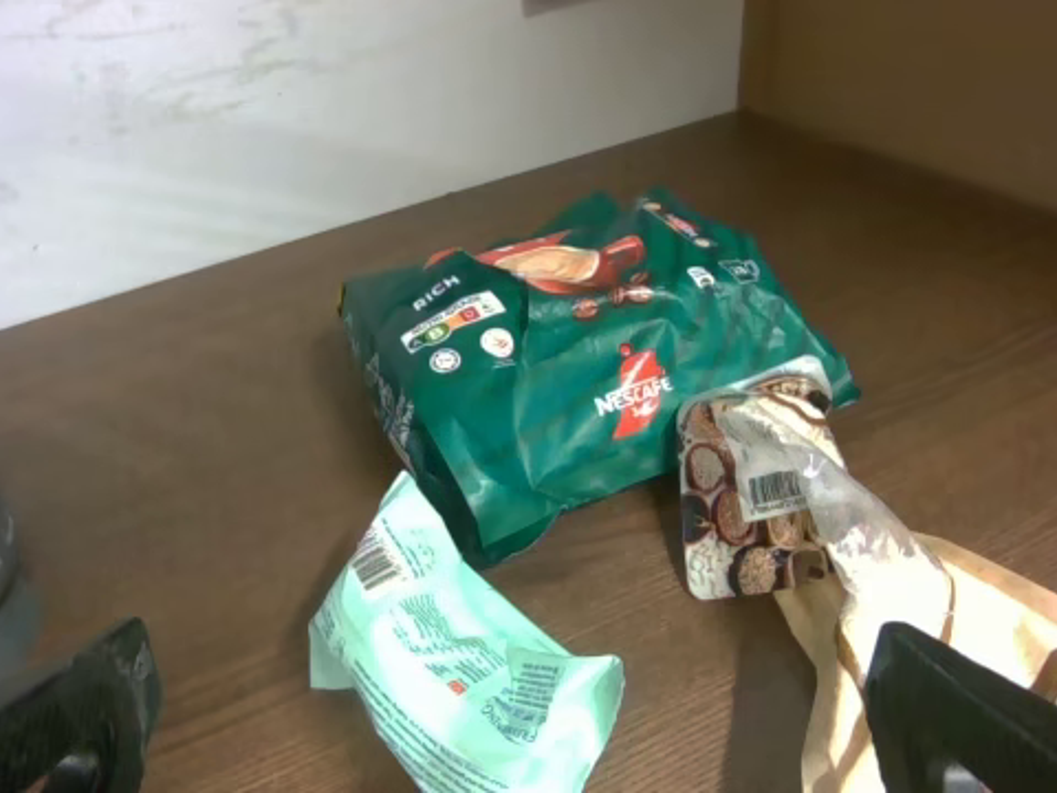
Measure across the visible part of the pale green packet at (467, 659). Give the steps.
True span ≈ 6.4 cm
Edges: (391, 747), (514, 606)
Span in pixels = √((514 - 391)² + (747 - 606)²) = 187 px
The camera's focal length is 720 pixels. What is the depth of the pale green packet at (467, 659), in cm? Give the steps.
Distance from the camera = focal length × true span / span in pixels = 720 × 6.4 / 187 = 24.6 cm
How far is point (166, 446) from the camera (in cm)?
40.3
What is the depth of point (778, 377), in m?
0.327
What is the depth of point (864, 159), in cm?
59.7
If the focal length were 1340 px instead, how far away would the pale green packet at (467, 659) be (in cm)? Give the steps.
Distance from the camera = focal length × true span / span in pixels = 1340 × 6.4 / 187 = 45.9 cm
